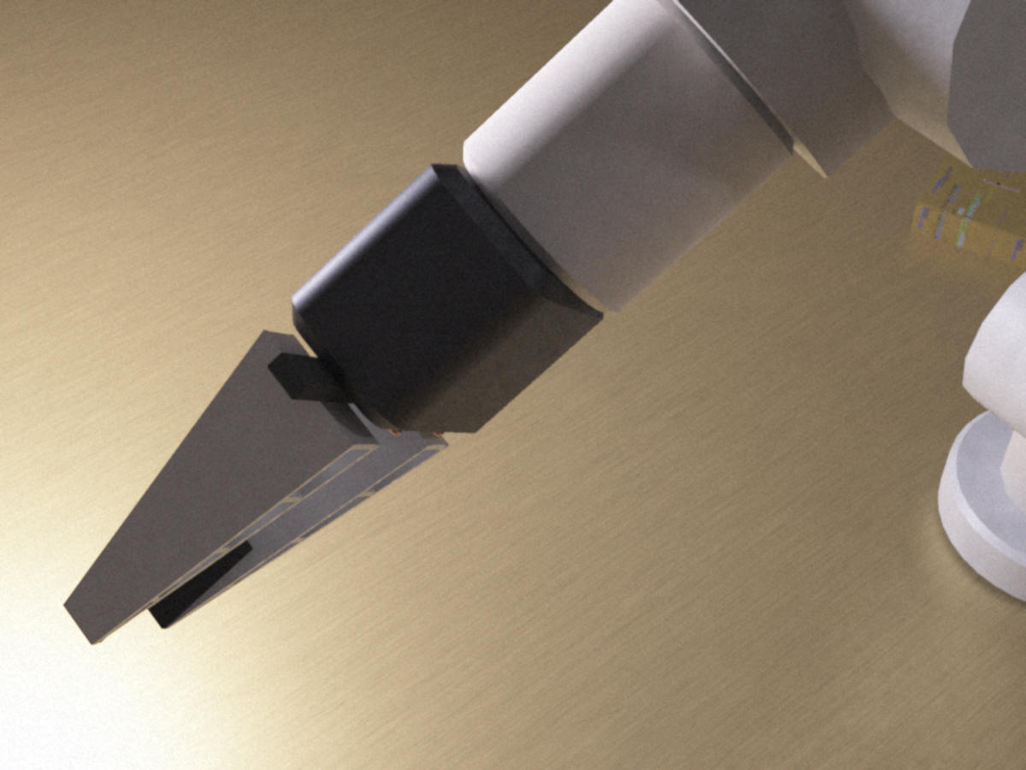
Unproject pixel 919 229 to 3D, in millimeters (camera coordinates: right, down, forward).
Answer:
(292, -111, 1103)

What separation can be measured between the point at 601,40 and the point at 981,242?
75.9 centimetres

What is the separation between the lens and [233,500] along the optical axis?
407mm

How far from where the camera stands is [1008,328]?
0.820 m

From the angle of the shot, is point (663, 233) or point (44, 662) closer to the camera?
point (663, 233)

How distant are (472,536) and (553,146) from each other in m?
0.540

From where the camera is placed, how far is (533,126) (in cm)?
39.1

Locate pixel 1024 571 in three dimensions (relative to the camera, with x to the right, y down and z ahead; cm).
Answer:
(28.5, 10.4, 85.7)

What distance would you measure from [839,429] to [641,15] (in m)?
0.621

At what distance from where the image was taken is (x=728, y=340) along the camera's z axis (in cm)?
102.5

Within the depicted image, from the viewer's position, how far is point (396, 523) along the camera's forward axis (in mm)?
911

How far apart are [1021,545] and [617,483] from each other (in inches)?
9.24

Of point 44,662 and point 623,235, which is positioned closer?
point 623,235

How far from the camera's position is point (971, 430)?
921 mm

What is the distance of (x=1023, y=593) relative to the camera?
86.8 cm

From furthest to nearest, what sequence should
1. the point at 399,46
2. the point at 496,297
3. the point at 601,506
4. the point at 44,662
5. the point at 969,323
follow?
the point at 399,46, the point at 969,323, the point at 601,506, the point at 44,662, the point at 496,297

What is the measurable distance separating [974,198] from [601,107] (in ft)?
2.546

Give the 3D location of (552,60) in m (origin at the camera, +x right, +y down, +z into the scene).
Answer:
(0.010, -0.085, 0.404)

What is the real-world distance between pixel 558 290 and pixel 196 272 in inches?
28.01

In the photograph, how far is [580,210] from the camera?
386 millimetres

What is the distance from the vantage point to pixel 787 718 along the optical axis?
820 mm

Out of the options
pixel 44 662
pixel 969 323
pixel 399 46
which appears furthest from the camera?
pixel 399 46

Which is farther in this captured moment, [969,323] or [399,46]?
[399,46]
